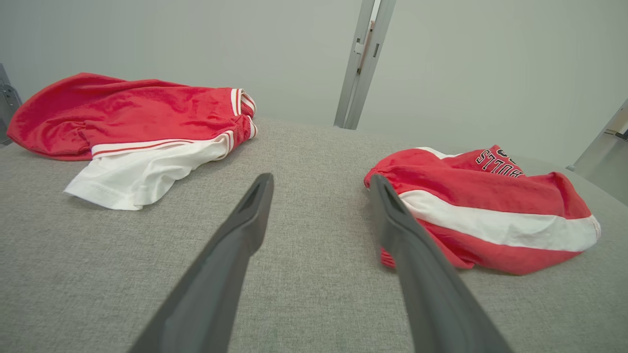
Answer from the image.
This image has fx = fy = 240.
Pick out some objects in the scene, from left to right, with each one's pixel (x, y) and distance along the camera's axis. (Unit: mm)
1. red and white garment: [139, 138], 272 mm
2. red and white garment: [479, 207], 240 mm

